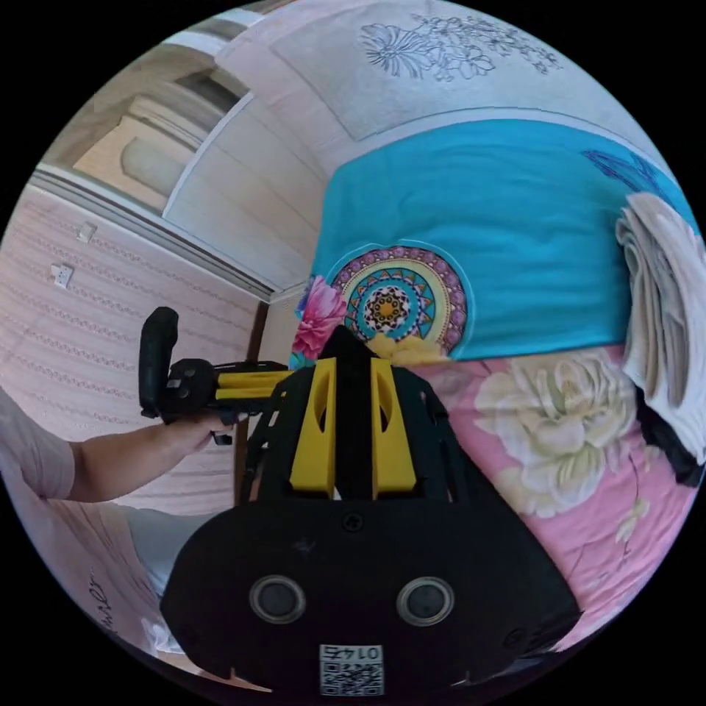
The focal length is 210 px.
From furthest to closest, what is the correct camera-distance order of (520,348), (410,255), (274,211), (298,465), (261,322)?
(261,322) > (274,211) > (410,255) > (520,348) > (298,465)

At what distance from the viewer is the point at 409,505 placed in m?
0.047

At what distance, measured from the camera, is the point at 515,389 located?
5.34 inches

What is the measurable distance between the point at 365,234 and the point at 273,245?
732 millimetres

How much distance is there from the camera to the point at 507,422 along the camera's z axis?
13.1cm

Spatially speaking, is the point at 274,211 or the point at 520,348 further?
the point at 274,211

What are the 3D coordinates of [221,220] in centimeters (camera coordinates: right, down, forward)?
(-51.8, -54.2, 58.9)

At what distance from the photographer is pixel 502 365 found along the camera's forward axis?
147mm

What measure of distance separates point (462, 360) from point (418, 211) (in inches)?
7.61

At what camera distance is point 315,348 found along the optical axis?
0.252m

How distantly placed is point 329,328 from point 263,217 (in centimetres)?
68.9

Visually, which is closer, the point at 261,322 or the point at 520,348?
the point at 520,348

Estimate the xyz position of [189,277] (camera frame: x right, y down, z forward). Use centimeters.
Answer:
(-82.9, -41.3, 78.3)

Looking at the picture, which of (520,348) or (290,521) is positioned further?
(520,348)

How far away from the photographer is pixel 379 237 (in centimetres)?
23.7

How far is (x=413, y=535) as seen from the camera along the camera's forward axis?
0.132ft

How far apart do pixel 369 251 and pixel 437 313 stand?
123 millimetres

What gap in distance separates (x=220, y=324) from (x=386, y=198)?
1062mm

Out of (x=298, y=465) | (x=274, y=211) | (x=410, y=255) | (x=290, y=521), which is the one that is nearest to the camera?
(x=290, y=521)

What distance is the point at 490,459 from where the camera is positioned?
0.426 feet

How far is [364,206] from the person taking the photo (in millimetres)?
258

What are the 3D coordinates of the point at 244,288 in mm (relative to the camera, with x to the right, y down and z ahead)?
(-642, -415, 1052)

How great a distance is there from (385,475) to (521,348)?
6.29 inches
